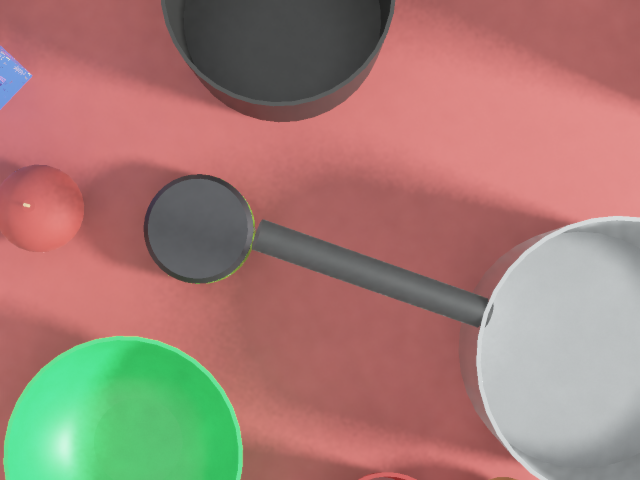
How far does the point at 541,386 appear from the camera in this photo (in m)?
0.848

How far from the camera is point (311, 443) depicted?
33.44 inches

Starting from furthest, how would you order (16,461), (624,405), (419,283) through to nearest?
(624,405) → (16,461) → (419,283)

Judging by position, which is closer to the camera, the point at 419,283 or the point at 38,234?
the point at 419,283

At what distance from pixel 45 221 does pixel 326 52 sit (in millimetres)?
258

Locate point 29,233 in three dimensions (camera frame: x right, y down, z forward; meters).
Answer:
(-0.217, -0.005, 0.798)

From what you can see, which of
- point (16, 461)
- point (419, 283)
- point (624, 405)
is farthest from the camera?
point (624, 405)

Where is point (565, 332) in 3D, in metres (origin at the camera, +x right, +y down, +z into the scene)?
(0.196, 0.074, 0.849)

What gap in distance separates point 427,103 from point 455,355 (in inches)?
8.02

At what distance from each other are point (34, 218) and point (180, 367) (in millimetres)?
157

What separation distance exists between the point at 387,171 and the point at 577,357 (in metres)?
0.212

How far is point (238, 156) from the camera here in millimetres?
858

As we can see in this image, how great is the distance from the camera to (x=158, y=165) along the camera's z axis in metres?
0.857

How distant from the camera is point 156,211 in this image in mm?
821

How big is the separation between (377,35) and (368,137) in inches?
3.24

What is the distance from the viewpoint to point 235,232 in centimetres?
82.0

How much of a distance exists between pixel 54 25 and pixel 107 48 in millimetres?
47

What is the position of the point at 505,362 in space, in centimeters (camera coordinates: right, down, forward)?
(14.8, 9.7, 84.8)

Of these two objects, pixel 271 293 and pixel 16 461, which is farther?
pixel 271 293

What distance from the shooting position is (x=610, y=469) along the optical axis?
32.74 inches

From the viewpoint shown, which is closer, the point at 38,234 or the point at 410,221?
the point at 38,234

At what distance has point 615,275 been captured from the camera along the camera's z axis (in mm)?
851

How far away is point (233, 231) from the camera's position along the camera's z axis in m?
0.820
